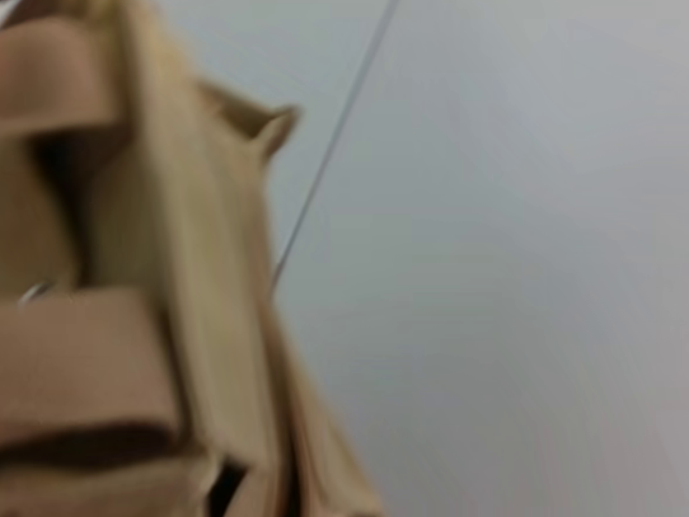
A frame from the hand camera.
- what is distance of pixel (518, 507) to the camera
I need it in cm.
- Relative to the camera, pixel (518, 507) sits at a depth of 52.0cm.
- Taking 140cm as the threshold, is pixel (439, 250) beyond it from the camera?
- no
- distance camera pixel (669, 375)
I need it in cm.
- Looking through the camera, pixel (669, 375) is about 49.1cm away.
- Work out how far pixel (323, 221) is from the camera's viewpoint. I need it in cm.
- The estimated depth of pixel (323, 221) from the camera is 61.1cm.
